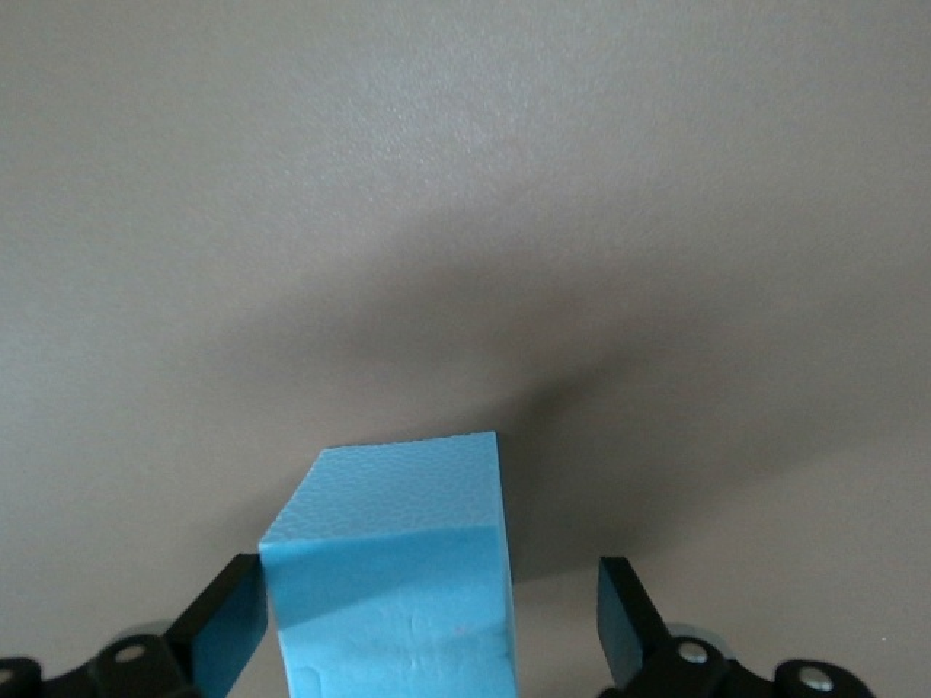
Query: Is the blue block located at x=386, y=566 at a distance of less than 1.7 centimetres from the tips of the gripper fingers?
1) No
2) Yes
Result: 1)
